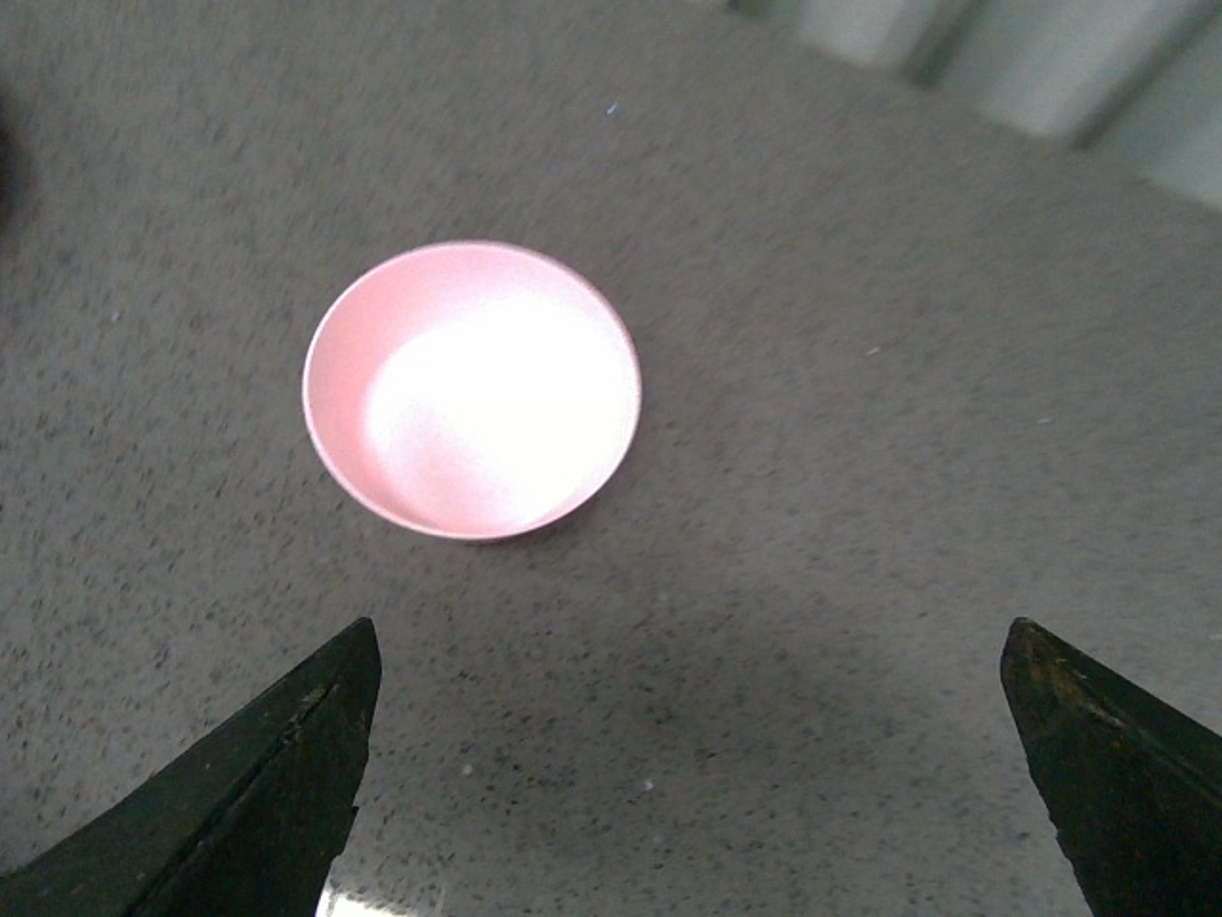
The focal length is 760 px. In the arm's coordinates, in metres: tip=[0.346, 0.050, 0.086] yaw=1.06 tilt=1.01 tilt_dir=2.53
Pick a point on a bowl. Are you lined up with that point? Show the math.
Bowl: at (474, 388)
Going straight down, the gripper lands at: (541, 776)
Error right in the image ≈ -0.037 m
Error up in the image ≈ 0.152 m
Image right, in the arm's axes = (cos(yaw), sin(yaw)) = (cos(1.06), sin(1.06)) = (0.489, 0.872)
Image up, in the arm's axes = (-sin(yaw), cos(yaw)) = (-0.872, 0.489)
Move = error right × image right + error up × image up = -0.037 × (0.489, 0.872) + 0.152 × (-0.872, 0.489) = (-0.151, 0.042) m
New position = tip + move = (0.346, 0.050) + (-0.151, 0.042) = (0.195, 0.092) m
Length of the move = √((-0.151)² + 0.042²) = 0.157 m
Lined up (within 0.02 m)? 0.157 ≥ 0.02, so no
